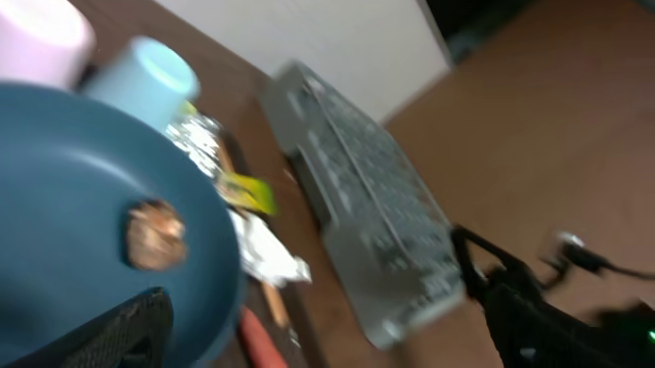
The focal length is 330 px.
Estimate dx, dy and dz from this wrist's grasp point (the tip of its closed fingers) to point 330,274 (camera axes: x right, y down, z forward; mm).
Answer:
(1, 88, 357)

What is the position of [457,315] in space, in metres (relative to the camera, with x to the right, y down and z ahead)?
(0.315, 0.322, 0.816)

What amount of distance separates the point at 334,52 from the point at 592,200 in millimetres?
702

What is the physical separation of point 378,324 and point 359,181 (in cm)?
19.6

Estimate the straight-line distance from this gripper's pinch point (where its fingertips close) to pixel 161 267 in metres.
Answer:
0.186

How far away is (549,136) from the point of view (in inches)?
33.41

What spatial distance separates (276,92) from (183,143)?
0.994ft

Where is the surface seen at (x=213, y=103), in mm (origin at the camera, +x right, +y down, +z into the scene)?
(-168, -117, 475)

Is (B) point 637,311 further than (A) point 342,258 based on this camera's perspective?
No

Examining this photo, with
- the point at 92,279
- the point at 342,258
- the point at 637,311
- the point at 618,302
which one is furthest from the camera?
the point at 618,302

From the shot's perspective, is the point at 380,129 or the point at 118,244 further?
the point at 380,129

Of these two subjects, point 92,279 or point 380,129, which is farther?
point 380,129

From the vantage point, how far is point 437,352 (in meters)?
0.581

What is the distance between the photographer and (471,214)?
0.913 m

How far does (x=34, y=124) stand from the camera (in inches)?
8.40

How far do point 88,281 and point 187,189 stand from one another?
9.6cm

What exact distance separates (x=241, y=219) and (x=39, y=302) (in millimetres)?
177

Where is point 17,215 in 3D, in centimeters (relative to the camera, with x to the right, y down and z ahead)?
(-18.7, 1.8, 19.7)

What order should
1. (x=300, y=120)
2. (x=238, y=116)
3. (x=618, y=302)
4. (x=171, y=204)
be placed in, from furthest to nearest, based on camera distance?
(x=618, y=302)
(x=300, y=120)
(x=238, y=116)
(x=171, y=204)

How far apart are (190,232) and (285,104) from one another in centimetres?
36.5

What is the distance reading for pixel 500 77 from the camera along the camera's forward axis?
3.107ft

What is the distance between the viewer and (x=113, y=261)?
0.225 meters

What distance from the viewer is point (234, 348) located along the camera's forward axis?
0.871ft

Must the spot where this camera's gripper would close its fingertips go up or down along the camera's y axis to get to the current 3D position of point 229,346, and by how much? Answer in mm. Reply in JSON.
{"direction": "down", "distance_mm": 95}

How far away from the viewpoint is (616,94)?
789 mm

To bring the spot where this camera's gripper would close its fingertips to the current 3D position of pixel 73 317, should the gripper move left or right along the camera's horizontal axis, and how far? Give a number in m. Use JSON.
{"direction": "left", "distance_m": 0.146}

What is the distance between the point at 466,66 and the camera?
1009 millimetres
